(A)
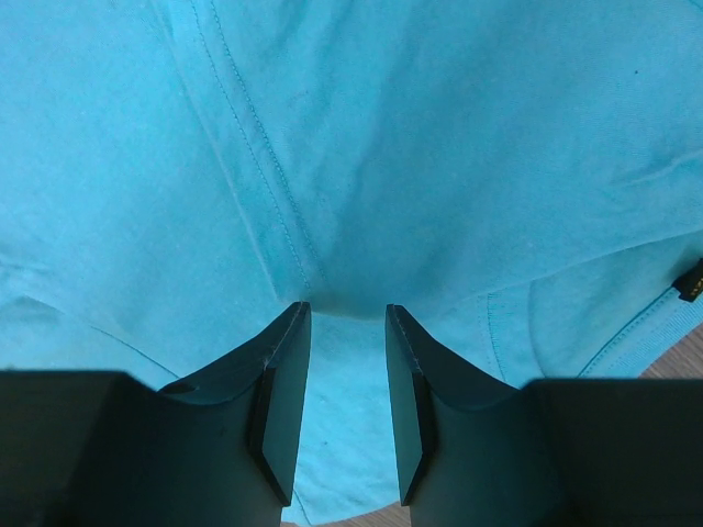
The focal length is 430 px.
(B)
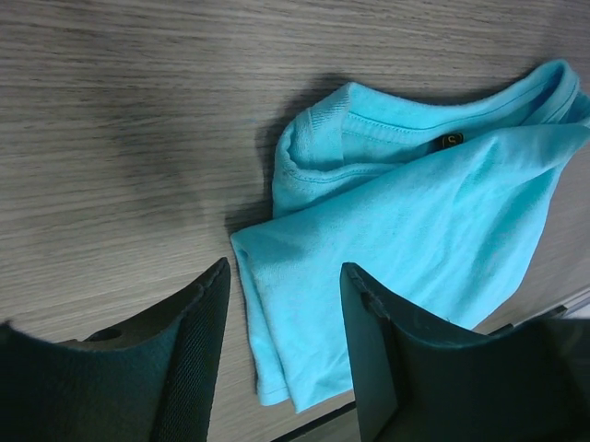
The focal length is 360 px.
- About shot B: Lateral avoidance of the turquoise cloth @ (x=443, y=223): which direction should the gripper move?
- left
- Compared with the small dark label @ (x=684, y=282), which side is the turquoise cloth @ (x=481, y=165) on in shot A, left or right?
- left
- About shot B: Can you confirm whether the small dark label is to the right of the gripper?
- yes
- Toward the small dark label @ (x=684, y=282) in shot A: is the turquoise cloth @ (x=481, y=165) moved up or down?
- down
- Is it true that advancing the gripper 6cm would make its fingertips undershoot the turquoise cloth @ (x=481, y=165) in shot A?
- no
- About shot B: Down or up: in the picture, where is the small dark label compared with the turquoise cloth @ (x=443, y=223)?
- up
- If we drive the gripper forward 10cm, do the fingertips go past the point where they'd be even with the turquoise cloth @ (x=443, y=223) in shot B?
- yes
